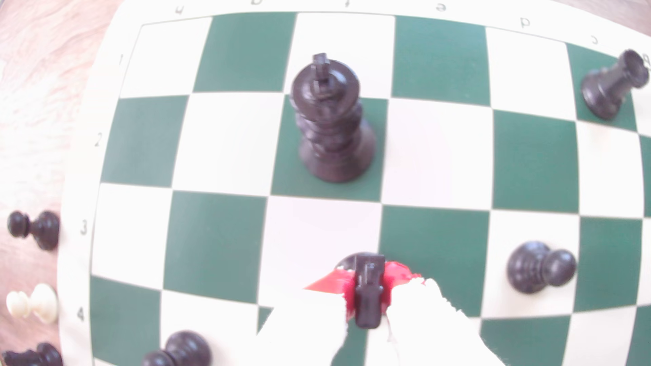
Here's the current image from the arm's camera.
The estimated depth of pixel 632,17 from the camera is 12.9 cm.
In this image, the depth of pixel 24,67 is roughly 14.1 cm.
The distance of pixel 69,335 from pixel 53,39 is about 14.0 cm.
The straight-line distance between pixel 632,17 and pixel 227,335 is 21.7 cm.
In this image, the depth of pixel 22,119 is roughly 13.8 cm.
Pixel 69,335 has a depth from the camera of 12.7 cm.
